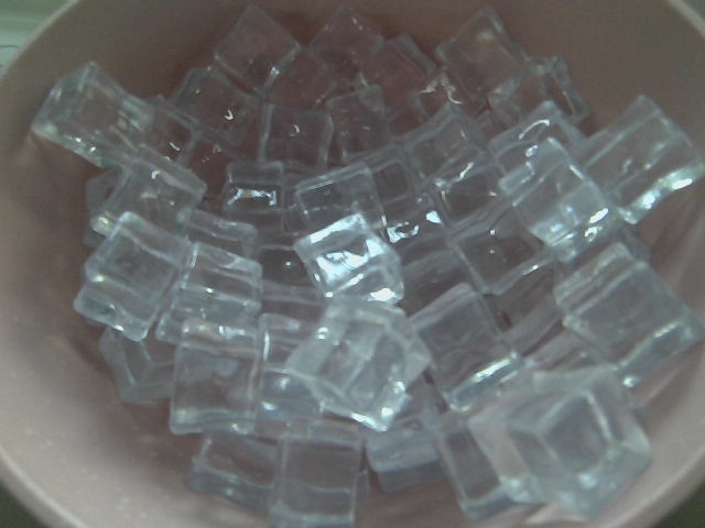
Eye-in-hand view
Prompt: Between the point at (23, 58) and the point at (584, 437), what's closest to the camera?
(A) the point at (584, 437)
(B) the point at (23, 58)
Response: A

Prompt: Does the point at (21, 83) appear closer to the camera than the point at (53, 455) in this picture?
(A) Yes
(B) No
Response: B

Prompt: Taking depth into account, what's the distance between the point at (23, 58) and the point at (54, 237)?
(A) 2.4 centimetres
(B) 4.0 centimetres
(C) 11.2 centimetres
(D) 6.7 centimetres
Response: D

Prompt: Kindly provide the distance between the point at (54, 340) and the point at (665, 238).
(A) 68.9 centimetres
(B) 122.9 centimetres
(C) 21.7 centimetres
(D) 38.7 centimetres
Response: C

